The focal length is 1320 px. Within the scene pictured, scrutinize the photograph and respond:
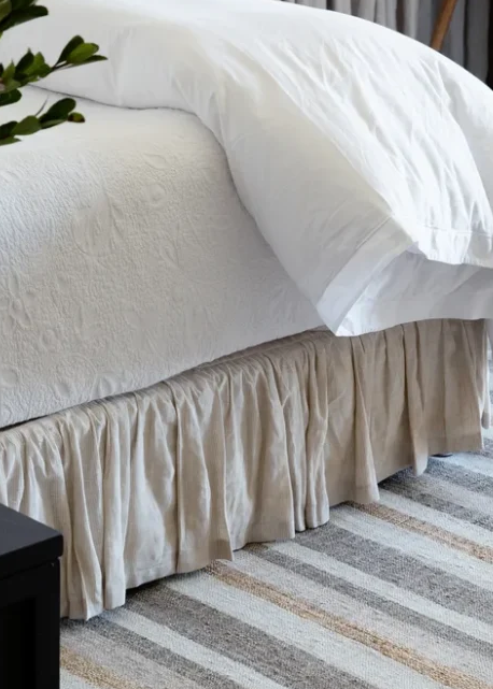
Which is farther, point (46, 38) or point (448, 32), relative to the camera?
point (448, 32)

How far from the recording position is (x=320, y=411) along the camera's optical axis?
181cm

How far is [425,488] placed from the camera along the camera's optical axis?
1970 millimetres

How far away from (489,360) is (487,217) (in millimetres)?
706

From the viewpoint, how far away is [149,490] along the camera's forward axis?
5.37ft

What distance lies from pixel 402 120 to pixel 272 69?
187mm

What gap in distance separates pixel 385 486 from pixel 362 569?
0.26m

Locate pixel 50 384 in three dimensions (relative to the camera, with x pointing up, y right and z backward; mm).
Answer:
(-45, -222, -1489)

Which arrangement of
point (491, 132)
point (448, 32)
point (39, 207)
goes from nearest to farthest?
point (39, 207) < point (491, 132) < point (448, 32)

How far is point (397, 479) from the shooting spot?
1996 millimetres

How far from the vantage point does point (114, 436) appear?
157cm

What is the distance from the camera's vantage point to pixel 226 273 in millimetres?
1637

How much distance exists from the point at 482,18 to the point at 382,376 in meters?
3.54

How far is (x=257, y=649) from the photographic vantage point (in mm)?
1548

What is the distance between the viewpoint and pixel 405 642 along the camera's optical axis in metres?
1.58

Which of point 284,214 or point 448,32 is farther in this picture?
point 448,32

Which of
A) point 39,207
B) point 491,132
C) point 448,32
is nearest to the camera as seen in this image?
point 39,207

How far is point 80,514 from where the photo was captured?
5.11ft

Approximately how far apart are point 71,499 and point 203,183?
412 millimetres

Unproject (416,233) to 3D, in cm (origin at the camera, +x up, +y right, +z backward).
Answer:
(13, 20, -158)

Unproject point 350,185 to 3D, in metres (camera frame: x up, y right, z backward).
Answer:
(0.19, 0.12, -1.55)

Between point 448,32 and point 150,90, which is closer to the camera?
point 150,90

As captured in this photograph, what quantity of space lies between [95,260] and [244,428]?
356 millimetres
